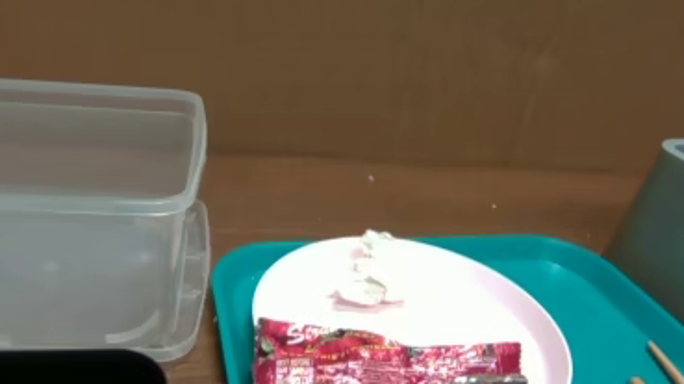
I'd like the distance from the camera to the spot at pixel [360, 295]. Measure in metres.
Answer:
About 0.396 m from the camera.
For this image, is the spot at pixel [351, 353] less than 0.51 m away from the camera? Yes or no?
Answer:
yes
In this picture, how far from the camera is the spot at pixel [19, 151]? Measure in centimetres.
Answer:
Its depth is about 43.0 cm.
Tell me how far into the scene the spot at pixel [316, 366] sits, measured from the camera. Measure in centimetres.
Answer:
28.6 cm, roughly.
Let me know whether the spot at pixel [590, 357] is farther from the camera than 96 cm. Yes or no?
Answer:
no
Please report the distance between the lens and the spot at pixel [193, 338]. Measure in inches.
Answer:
Approximately 13.2 in.
